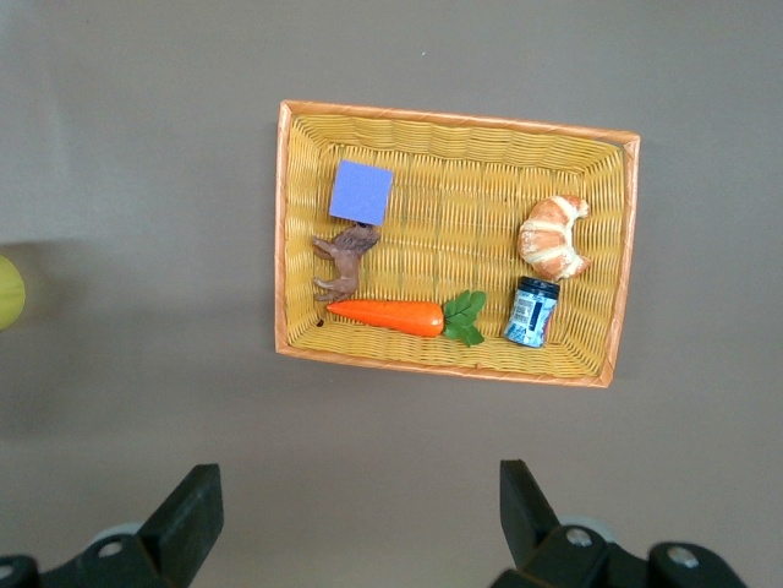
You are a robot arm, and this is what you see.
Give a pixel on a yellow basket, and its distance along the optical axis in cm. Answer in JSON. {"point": [453, 119], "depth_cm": 50}
